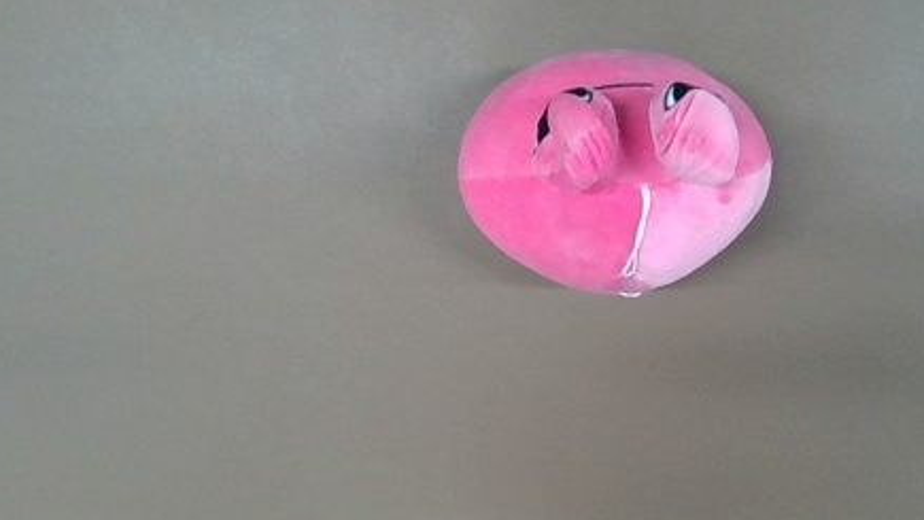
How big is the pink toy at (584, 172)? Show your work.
Physical span ≈ 18.4 cm
Edges: (459, 172), (770, 172)
Span in pixels = 770 - 459 = 311 px
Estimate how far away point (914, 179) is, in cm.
57.7
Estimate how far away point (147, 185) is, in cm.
60.6
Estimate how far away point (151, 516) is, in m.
0.660
